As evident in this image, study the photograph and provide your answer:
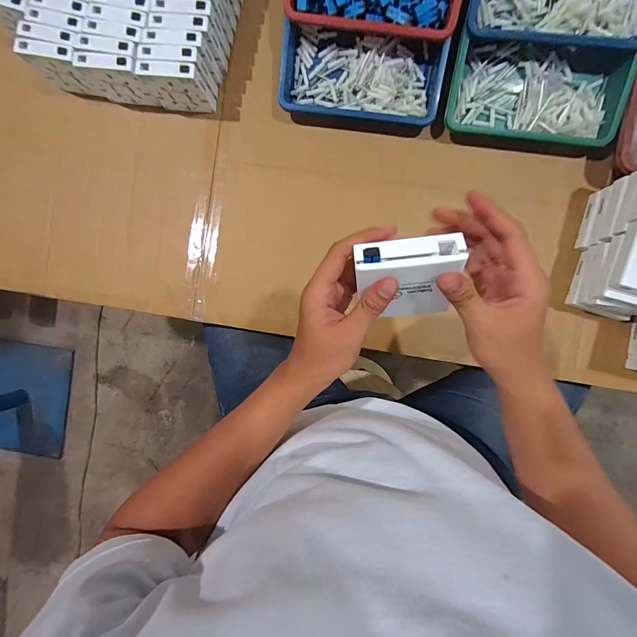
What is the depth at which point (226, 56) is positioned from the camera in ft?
1.750

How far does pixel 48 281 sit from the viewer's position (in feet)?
1.857

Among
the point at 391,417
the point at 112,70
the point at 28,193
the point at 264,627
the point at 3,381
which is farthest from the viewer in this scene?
the point at 3,381

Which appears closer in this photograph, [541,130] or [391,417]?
[391,417]

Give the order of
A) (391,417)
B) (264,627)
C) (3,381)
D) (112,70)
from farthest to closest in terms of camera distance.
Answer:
1. (3,381)
2. (112,70)
3. (391,417)
4. (264,627)

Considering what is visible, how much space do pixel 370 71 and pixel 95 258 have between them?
53.5cm

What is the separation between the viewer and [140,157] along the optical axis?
0.572 m

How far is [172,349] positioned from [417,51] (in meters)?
1.225

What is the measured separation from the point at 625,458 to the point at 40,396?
2.271m

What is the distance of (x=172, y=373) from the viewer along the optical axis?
4.341ft

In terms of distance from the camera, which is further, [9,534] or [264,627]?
[9,534]

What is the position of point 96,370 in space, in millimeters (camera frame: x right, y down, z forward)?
(-886, 208, 1334)

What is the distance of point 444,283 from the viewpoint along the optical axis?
0.258m

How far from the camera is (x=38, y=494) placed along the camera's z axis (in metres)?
1.438

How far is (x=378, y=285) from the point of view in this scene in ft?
0.880

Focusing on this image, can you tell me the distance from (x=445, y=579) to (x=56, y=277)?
2.211 feet

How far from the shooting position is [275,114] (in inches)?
21.40

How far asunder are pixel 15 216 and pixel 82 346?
90.9 cm

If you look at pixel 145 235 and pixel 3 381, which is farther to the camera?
pixel 3 381

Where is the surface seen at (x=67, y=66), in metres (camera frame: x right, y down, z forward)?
(-0.368, -0.370, 0.490)

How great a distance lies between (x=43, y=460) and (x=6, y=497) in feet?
0.560

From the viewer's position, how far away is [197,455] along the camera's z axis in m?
0.337

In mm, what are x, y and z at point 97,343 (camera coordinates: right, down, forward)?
(-877, 100, 1330)
